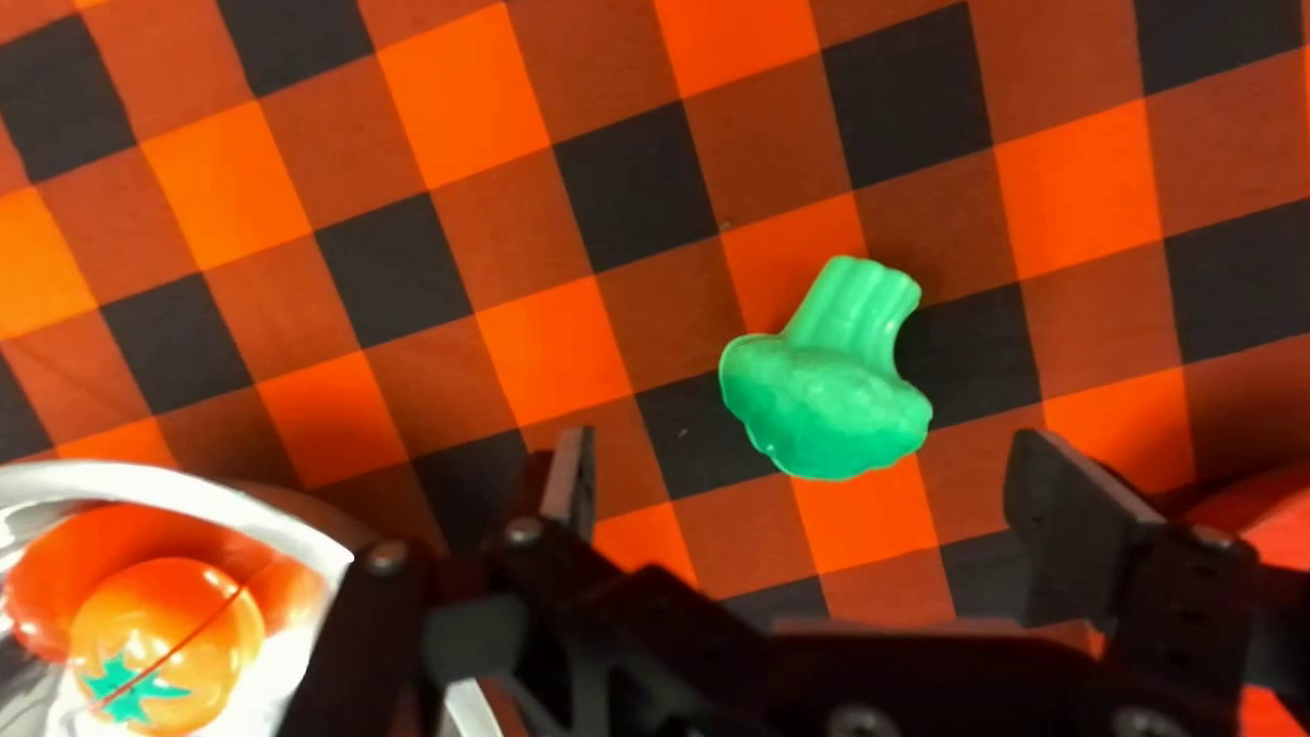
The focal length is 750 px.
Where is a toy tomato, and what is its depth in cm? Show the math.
Pixel: (168, 635)
Edge pixels: (88, 597), (232, 690)
Apparent size = √((232 − 88)² + (690 − 597)²) = 171 px
Real size ≈ 5.4 cm
Depth = focal length × real size / apparent size = 750 × 5.4 / 171 = 23.7 cm
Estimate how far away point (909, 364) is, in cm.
23.7
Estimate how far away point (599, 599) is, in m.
0.093
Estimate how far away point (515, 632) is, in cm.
11.5
